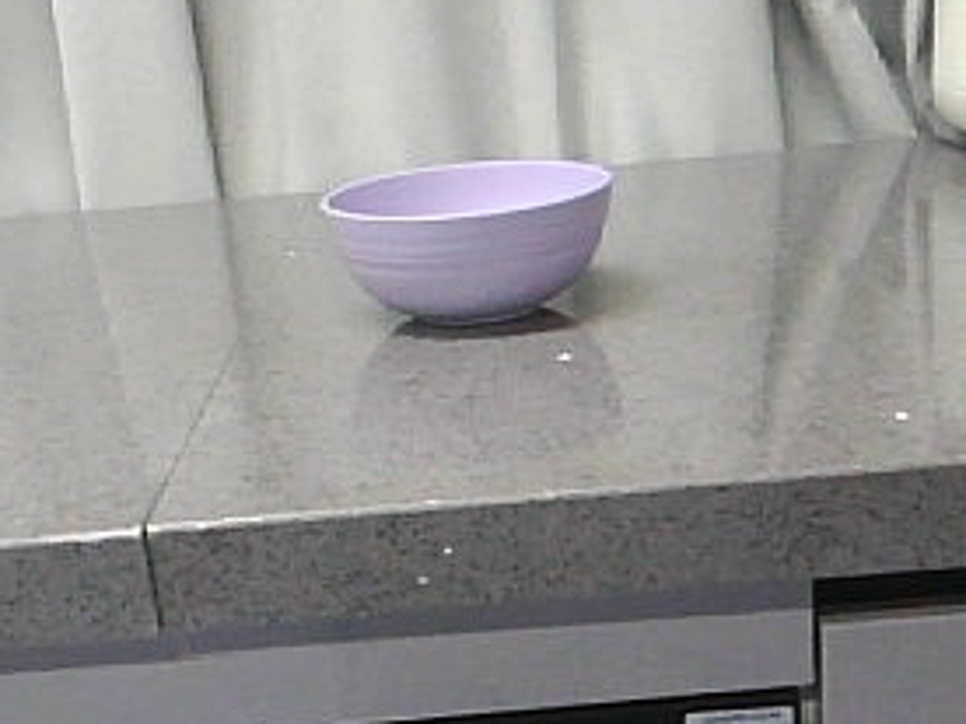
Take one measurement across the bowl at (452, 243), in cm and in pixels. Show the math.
Real size ≈ 11.6 cm
Edges: (337, 243), (600, 243)
Apparent size = 600 - 337 = 263 px
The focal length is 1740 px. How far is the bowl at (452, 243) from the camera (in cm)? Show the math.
Distance = focal length * real size / apparent size = 1740 * 11.6 / 263 = 76.7 cm
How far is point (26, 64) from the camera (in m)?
1.154
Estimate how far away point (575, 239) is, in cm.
76.5
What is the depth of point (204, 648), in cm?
60.9
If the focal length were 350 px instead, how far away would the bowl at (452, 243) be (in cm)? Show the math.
Distance = focal length * real size / apparent size = 350 * 11.6 / 263 = 15.4 cm
